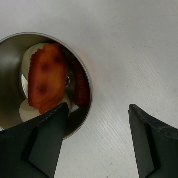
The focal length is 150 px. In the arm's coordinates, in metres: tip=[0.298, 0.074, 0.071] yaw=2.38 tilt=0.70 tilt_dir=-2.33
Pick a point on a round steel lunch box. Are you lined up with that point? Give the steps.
Round steel lunch box: at (3, 70)
Spot straight below the gripper: (99, 94)
Gap right in the image ≈ -0.109 m
Gap up in the image ≈ 0.036 m
Image right, in the arm's axes = (cos(yaw), sin(yaw)) = (cos(2.38), sin(2.38)) = (-0.724, 0.690)
Image up, in the arm's axes = (-sin(yaw), cos(yaw)) = (-0.690, -0.724)
Move = gap right · image right + gap up · image up = -0.109 · (-0.724, 0.690) + 0.036 · (-0.690, -0.724) = (0.054, -0.101) m
Goal = tip + move = (0.298, 0.074) + (0.054, -0.101) = (0.352, -0.027) m
Distance to move = √(0.054² + (-0.101)²) = 0.115 m
Lined up (within 0.02 m)? 0.115 ≥ 0.02, so no
